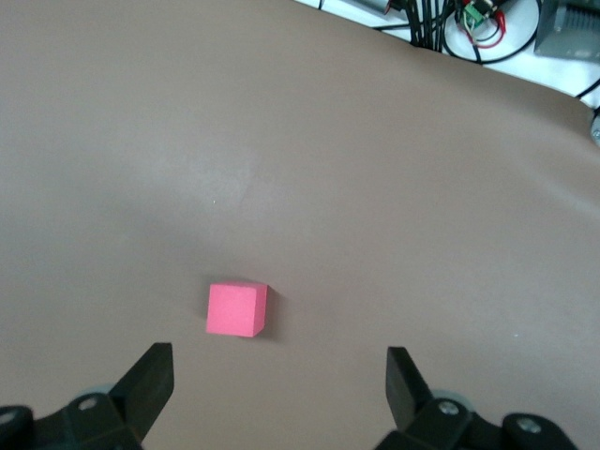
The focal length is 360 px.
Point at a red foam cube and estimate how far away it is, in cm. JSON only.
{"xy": [236, 304], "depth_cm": 44.1}
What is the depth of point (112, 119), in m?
0.549
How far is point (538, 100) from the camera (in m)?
0.470
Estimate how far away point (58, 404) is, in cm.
52.3
